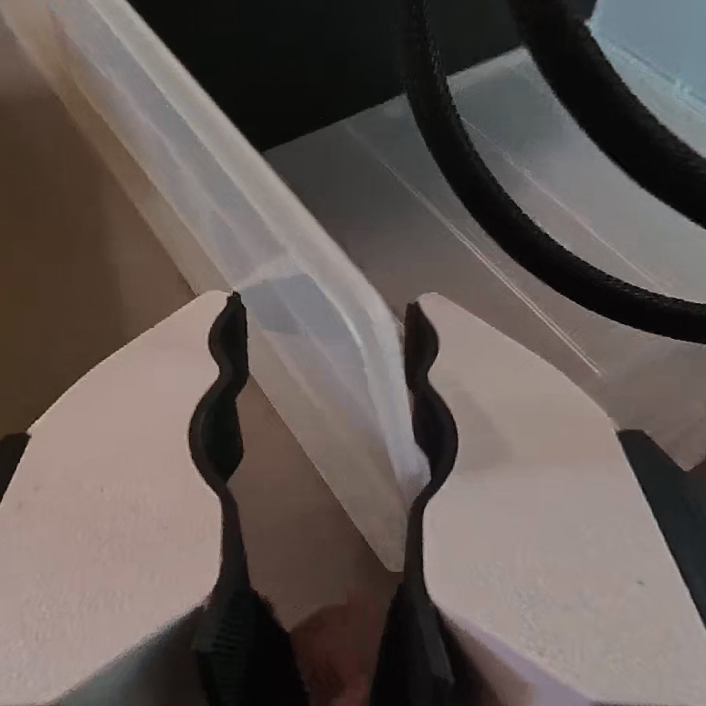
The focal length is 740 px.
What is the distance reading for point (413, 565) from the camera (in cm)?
7.5

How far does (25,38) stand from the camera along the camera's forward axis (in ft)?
0.87

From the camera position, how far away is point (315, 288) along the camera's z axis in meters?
0.11

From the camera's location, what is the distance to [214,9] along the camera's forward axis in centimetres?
19.7

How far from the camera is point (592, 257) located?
0.726 ft

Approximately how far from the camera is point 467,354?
0.11 metres

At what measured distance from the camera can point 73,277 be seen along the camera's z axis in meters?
0.22

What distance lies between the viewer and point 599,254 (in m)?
0.22
